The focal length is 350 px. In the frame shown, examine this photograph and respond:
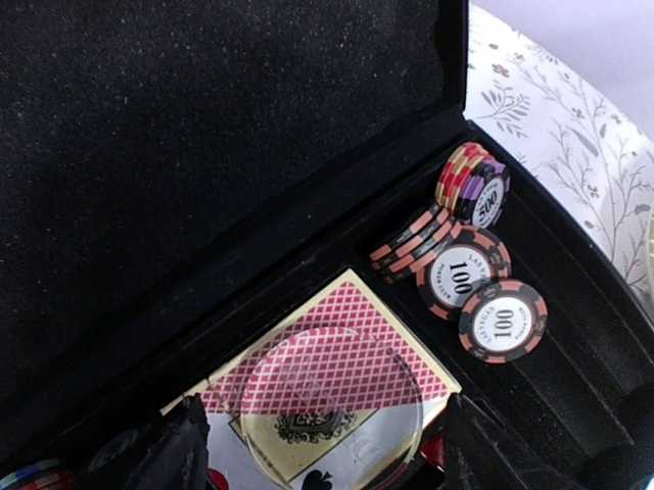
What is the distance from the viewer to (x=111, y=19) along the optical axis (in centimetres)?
6.3

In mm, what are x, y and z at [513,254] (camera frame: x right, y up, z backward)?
(97, -7, -160)

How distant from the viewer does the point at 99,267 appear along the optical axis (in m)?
0.094

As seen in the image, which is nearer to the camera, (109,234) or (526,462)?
(526,462)

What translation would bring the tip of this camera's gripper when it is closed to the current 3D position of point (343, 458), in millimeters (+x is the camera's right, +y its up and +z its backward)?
(6, -21, -7)

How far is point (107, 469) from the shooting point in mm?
52

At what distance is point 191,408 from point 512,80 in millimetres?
304

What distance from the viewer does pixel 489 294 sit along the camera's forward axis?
0.129 m

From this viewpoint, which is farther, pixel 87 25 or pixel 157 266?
pixel 157 266

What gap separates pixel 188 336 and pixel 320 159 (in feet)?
0.268

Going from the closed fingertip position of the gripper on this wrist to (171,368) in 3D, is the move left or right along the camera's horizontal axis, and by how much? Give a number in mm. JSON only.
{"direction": "left", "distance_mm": 53}

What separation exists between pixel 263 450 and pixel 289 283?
0.197 ft

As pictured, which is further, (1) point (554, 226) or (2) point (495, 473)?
(1) point (554, 226)

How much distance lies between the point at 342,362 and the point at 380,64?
0.116 metres

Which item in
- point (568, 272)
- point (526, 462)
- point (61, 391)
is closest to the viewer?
point (526, 462)

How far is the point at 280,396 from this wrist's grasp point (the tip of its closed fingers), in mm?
22

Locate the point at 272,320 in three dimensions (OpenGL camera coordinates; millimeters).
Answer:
(-19, -29, -124)

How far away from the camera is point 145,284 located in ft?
0.356

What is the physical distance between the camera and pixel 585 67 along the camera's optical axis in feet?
0.871

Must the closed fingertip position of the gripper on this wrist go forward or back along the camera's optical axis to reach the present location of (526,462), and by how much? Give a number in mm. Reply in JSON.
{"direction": "back", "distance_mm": 39}

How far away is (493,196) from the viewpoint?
5.82 inches

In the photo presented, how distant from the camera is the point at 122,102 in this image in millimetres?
77

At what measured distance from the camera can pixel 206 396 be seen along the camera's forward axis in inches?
4.28

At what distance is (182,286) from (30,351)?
63 mm

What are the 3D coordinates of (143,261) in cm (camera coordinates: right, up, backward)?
(-6.0, -0.7, -10.5)

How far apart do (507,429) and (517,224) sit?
0.100 m

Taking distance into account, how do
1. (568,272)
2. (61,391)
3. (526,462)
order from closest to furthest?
(526,462) < (61,391) < (568,272)
